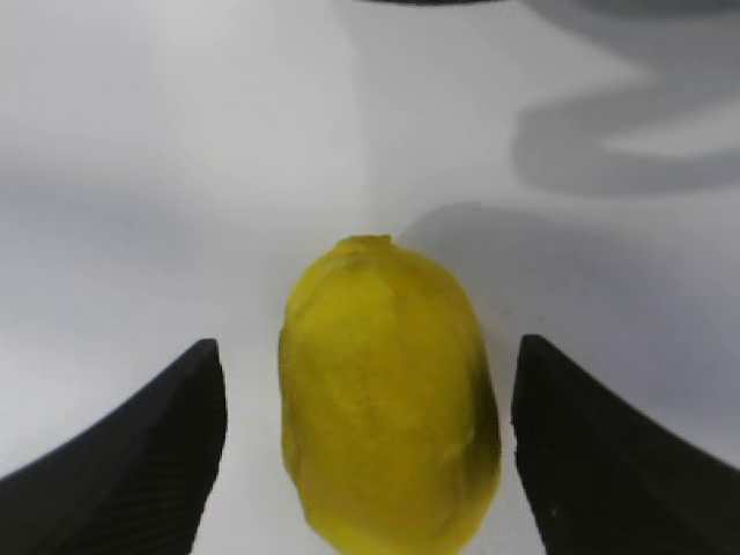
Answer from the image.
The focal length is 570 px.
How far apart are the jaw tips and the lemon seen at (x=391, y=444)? 2.0cm
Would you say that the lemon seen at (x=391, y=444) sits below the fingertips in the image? yes
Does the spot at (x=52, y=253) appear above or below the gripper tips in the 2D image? above
